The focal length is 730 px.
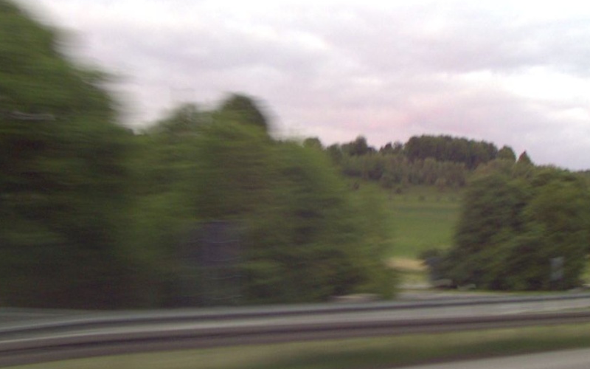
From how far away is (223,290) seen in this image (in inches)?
1307

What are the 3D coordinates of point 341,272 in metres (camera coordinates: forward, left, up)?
(40.68, -2.66, -4.75)

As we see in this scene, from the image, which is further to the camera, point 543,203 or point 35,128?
point 543,203

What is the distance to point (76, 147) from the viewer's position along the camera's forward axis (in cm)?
2731

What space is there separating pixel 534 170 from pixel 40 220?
195 feet

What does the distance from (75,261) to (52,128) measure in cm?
484

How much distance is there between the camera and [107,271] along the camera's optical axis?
27551 mm

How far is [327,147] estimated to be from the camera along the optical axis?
4784 cm

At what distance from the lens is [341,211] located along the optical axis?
4482 cm

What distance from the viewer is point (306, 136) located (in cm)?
4651

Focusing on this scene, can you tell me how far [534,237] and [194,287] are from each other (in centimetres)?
4443

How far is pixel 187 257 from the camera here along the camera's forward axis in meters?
34.4

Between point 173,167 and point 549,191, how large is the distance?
148 ft

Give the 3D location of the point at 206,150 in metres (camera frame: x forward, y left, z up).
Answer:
(36.72, 4.37, 1.57)

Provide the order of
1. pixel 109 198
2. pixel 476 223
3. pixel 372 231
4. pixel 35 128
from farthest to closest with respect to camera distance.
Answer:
pixel 476 223, pixel 372 231, pixel 109 198, pixel 35 128

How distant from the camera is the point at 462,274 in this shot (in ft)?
236

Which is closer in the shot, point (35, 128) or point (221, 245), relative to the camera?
point (35, 128)

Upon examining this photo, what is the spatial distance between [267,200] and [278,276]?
3906mm

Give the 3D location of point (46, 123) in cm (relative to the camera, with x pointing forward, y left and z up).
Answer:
(2503, 827, 189)

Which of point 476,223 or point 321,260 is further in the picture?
point 476,223

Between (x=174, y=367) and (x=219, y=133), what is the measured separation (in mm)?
24540

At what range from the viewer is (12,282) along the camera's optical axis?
25.0m

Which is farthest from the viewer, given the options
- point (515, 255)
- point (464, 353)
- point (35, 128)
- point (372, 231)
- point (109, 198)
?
point (515, 255)
